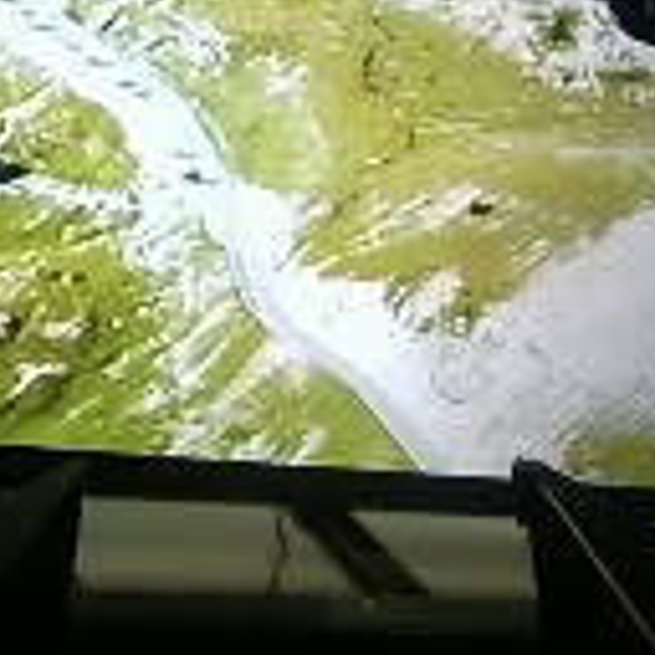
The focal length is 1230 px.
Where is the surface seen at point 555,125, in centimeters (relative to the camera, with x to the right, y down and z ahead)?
(5.4, -4.8, 29.4)

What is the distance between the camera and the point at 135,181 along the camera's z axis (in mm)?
259

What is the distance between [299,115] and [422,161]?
0.03 m

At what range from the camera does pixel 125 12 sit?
0.841 feet

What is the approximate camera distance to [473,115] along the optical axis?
0.941ft

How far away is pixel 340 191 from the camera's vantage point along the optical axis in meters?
0.28

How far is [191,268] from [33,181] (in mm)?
39

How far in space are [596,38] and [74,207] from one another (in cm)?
13.2

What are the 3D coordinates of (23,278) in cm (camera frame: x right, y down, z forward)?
(-6.3, -1.0, 25.2)

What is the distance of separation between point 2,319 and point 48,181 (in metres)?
0.03

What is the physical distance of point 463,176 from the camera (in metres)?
0.29

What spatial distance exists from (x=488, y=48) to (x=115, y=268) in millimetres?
102

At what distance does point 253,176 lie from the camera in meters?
0.27

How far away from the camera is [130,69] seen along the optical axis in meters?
0.26

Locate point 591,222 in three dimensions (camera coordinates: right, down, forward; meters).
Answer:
(0.064, -0.025, 0.300)

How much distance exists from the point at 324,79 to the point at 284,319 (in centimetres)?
5.5

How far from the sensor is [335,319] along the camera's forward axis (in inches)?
11.03

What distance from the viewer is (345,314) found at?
0.28 m
